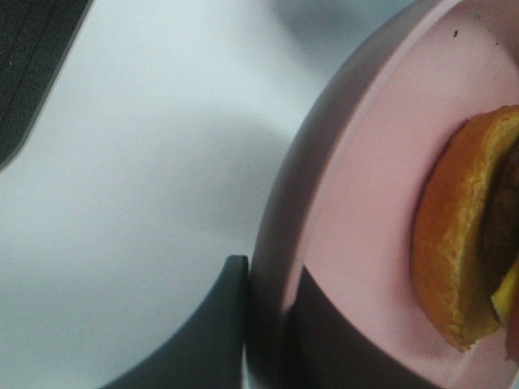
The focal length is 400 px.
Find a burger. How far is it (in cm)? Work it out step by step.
Position in the image: (455, 244)
Endpoints: (464, 124), (464, 351)
Apparent span = 351 - 124 = 227 px
Physical span ≈ 9.2 cm
Depth = focal length × physical span / apparent span = 400 × 9.2 / 227 = 16.2 cm
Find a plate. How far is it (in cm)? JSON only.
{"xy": [365, 203], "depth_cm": 14.8}
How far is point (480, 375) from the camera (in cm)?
19.3
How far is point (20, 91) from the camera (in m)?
0.215
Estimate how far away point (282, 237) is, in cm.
9.4
